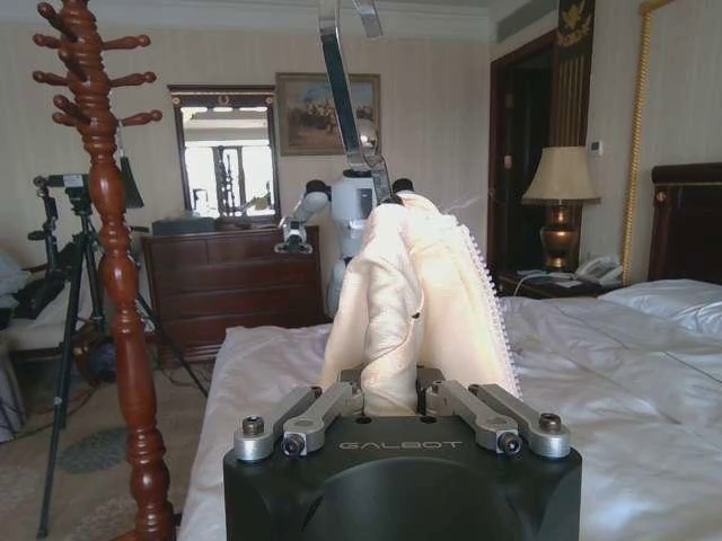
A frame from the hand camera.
- Which object has the greater depth, the surface at (447, 54) or the surface at (696, 407)?
- The surface at (447, 54)
- Give the depth of the surface at (407, 68) relative to the camera. In m, please.
- About 3.53 meters
- Quick check: how far is the surface at (254, 25) from the surface at (276, 105)? In m, please.
- About 0.57 meters
